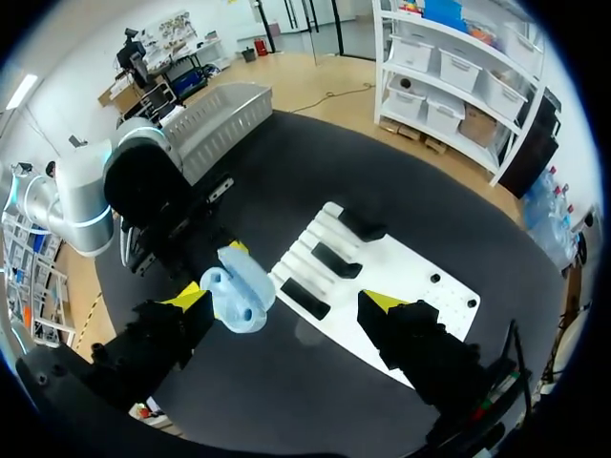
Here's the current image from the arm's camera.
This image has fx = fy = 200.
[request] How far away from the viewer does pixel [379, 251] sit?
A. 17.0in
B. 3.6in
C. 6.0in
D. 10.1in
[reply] D. 10.1in
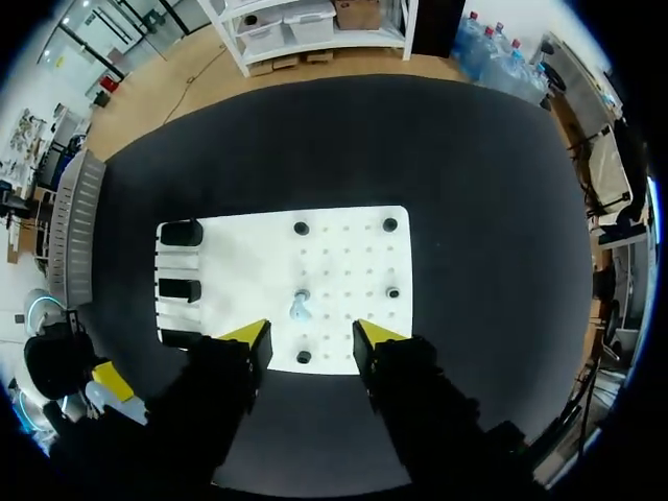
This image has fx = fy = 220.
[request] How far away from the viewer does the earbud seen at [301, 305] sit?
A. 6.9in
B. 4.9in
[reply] A. 6.9in
